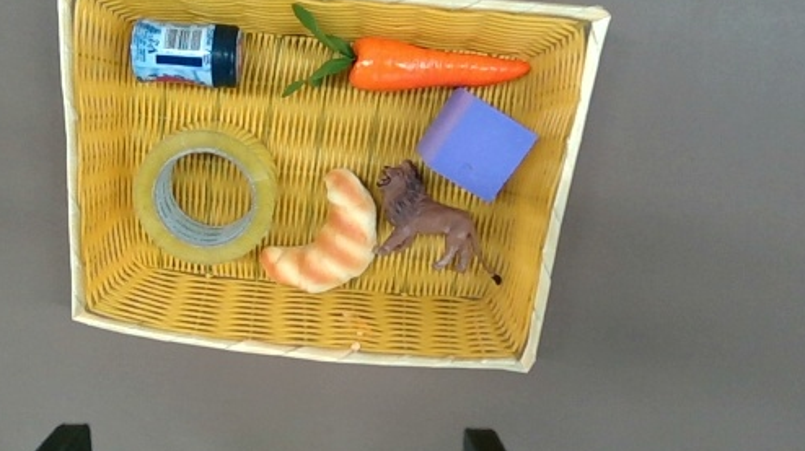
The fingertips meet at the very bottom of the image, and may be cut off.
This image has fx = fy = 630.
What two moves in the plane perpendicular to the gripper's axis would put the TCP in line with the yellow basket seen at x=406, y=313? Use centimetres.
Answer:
Move the gripper 8.6 centimetres to the right and 7.3 centimetres down.
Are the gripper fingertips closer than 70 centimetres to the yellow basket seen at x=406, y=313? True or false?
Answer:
True
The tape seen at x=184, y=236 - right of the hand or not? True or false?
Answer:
False
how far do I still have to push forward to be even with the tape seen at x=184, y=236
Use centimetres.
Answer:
36.3 centimetres ahead.
